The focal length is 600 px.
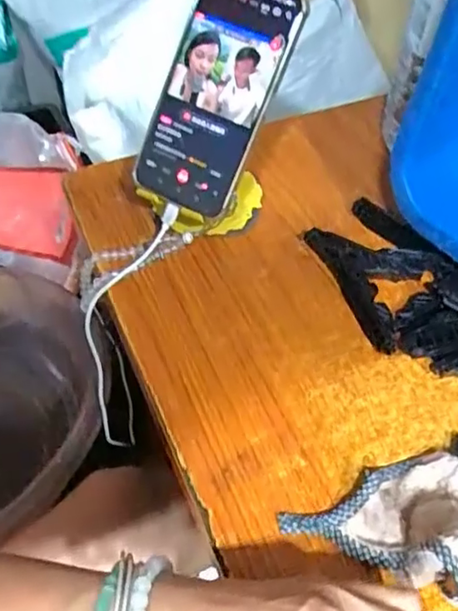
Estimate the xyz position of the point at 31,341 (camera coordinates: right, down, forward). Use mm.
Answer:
(-228, 41, 696)

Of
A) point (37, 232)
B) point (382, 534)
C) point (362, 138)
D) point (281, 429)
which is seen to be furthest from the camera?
point (37, 232)

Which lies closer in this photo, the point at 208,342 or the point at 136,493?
the point at 208,342

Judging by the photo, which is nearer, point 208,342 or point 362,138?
point 208,342

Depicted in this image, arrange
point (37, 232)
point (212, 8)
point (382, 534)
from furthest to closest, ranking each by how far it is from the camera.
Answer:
point (37, 232)
point (212, 8)
point (382, 534)

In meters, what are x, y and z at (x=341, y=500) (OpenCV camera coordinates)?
(0.063, 0.109, 0.343)

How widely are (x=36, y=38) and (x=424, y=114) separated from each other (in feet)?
2.71

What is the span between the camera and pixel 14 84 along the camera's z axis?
107.3cm

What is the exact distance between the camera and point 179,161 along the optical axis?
43.8 centimetres

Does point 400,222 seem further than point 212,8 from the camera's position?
Yes

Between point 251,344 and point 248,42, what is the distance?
21.2 cm

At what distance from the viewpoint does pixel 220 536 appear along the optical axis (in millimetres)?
331

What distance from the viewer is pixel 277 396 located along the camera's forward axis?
38.5cm

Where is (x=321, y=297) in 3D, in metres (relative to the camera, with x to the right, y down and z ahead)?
(0.068, -0.006, 0.438)

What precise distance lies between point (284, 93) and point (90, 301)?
457 millimetres

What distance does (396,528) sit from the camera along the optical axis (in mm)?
324

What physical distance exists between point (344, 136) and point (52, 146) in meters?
0.38

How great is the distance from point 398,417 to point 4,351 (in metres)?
0.50

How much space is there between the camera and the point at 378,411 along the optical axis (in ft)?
1.26

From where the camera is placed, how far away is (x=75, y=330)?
662 mm

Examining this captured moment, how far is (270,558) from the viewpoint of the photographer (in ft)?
1.07

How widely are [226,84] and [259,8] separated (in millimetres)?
56

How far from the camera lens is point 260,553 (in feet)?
1.08
